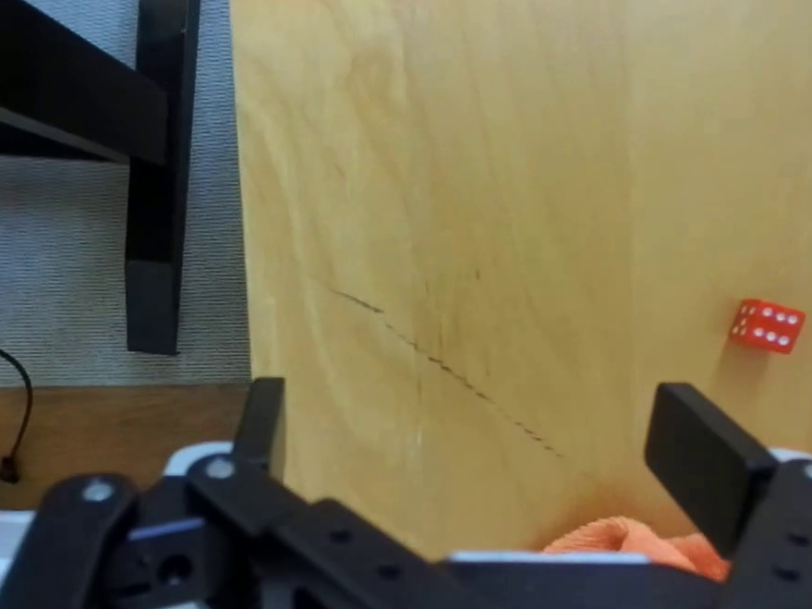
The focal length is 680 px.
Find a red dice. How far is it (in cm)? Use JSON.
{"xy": [769, 325], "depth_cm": 22.7}
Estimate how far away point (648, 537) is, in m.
0.229
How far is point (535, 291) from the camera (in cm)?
25.1
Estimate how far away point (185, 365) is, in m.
1.096
